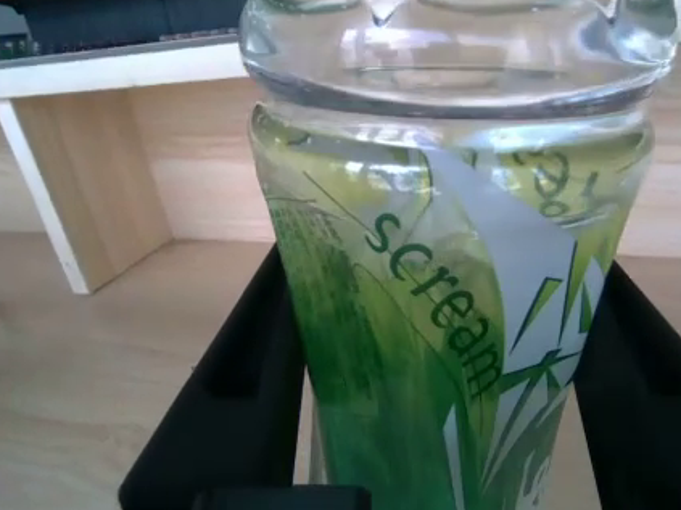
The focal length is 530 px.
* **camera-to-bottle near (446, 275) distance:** 7.6 cm.
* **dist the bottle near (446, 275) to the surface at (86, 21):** 265.1 cm.
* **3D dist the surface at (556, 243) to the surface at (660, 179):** 29.8 cm.
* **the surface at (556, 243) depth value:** 7.5 cm.
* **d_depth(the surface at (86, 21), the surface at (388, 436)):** 220.6 cm.
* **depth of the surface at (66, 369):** 36.9 cm.
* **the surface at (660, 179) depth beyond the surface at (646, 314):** 22.7 cm.
